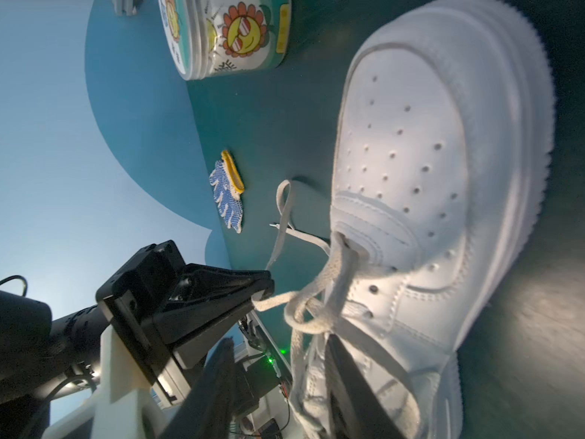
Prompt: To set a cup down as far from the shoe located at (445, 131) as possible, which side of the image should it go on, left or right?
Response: Left

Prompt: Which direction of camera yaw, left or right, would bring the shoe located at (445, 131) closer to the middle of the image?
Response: Right

